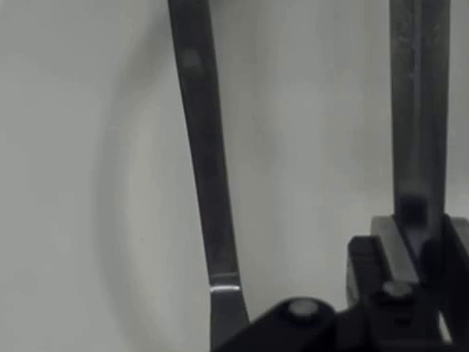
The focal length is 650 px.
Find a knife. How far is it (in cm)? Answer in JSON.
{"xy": [198, 88], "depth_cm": 18.5}
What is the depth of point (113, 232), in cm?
20.9
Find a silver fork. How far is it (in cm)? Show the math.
Location: (420, 50)
Endpoints: (391, 76), (448, 76)
Span in the image = 448 - 391 = 57 px
True span ≈ 1.4 cm
Distance = focal length * true span / span in the image = 650 * 1.4 / 57 = 16.0 cm
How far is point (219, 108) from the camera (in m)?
0.188
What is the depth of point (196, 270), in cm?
20.9
